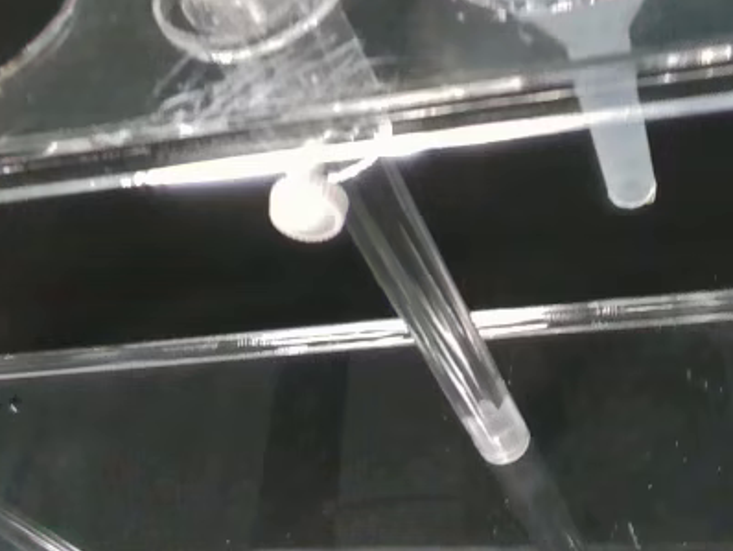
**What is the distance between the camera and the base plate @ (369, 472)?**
Roughly 13.6 in.

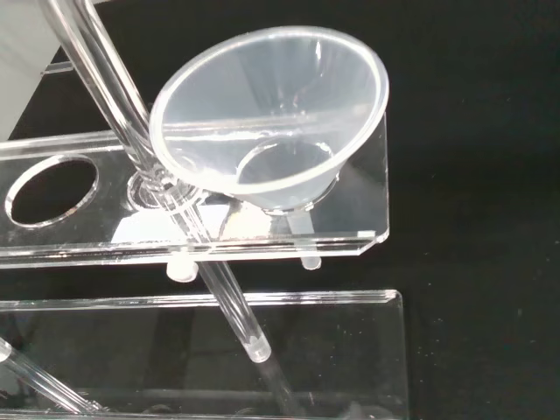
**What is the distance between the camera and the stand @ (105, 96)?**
Roughly 8.0 in.

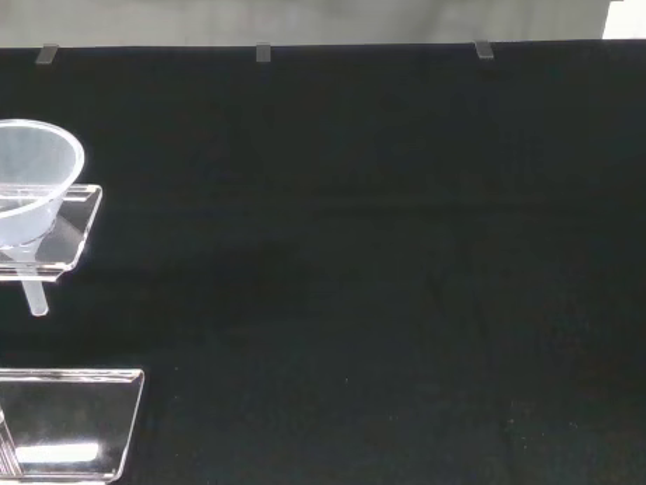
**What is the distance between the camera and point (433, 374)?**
Roughly 25.8 in.

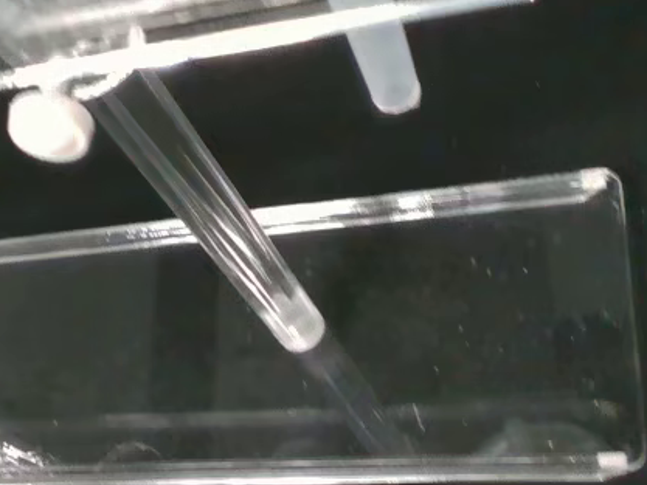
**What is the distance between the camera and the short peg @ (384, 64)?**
Roughly 7.3 in.

